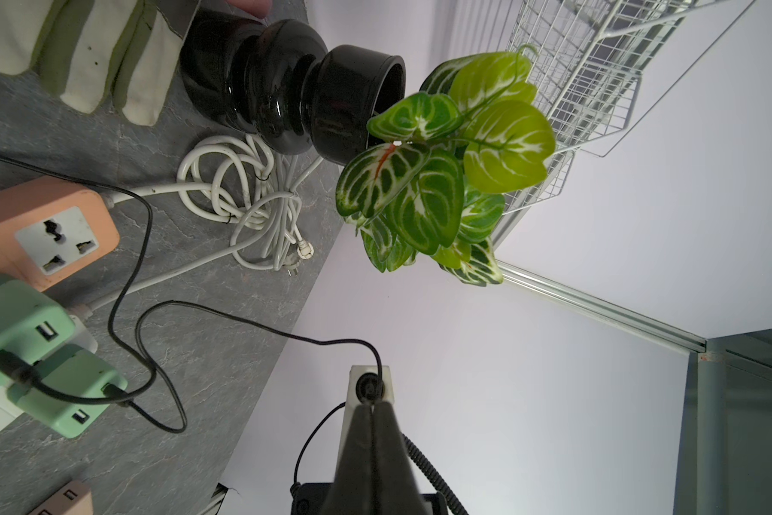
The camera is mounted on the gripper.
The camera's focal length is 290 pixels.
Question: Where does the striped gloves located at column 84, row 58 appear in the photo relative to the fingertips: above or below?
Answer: above

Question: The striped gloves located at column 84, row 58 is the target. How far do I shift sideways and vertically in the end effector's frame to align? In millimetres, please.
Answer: 176 mm to the left and 109 mm up

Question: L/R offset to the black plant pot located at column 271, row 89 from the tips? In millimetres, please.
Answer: 75 mm to the left

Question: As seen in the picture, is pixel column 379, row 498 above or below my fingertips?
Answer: below

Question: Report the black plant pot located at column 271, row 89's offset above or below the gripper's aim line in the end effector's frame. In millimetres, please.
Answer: 94 mm up

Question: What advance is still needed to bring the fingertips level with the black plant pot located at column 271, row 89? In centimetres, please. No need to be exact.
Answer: 20 cm

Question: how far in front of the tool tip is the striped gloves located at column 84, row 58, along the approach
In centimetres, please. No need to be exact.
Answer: 15 cm

